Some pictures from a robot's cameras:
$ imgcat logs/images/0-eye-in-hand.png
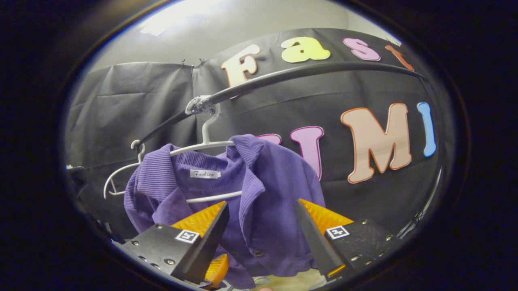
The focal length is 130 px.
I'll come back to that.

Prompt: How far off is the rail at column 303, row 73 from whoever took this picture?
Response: Roughly 13.6 cm.

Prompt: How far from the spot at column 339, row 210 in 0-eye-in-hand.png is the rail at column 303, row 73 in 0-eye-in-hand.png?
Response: Roughly 57.0 cm.

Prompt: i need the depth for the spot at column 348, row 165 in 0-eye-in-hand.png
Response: Roughly 39.3 cm.

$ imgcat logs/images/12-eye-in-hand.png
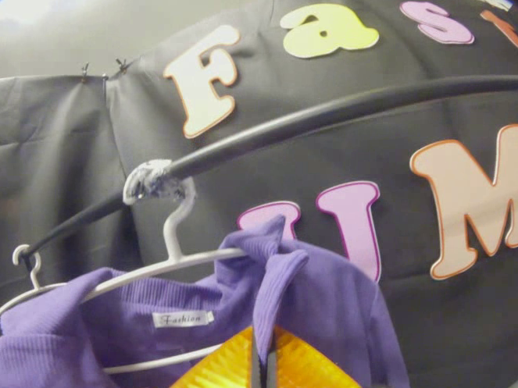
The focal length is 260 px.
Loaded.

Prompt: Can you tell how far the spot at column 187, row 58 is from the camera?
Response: Roughly 62.3 cm.

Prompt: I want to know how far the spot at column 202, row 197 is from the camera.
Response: Roughly 58.8 cm.

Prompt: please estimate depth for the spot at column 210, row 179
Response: Roughly 58.3 cm.

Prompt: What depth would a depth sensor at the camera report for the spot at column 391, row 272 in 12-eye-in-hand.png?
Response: Roughly 43.2 cm.

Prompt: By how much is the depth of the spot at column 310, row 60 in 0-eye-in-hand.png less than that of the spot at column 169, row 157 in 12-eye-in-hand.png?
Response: 19.5 cm.

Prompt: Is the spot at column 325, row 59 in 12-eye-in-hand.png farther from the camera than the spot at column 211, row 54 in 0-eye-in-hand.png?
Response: No.

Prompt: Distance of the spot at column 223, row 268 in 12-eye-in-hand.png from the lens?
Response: Roughly 20.7 cm.

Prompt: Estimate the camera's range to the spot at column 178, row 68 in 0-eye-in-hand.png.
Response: Roughly 57.3 cm.

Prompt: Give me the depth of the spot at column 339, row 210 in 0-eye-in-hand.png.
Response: Roughly 41.3 cm.

